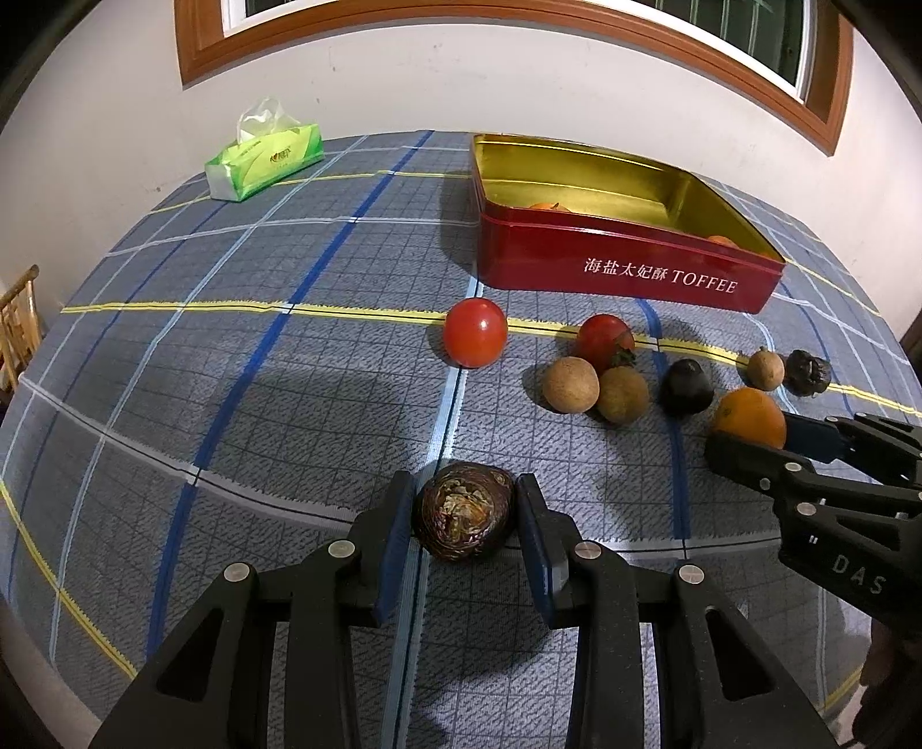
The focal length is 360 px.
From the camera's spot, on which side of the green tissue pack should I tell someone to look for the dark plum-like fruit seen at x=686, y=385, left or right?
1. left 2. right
2.

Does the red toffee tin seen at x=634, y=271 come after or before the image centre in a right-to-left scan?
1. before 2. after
1.

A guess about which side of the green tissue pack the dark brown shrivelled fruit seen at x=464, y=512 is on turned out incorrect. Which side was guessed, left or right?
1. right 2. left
2.

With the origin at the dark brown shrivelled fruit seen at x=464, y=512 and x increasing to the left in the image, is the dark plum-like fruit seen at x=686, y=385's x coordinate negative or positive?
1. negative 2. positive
1.

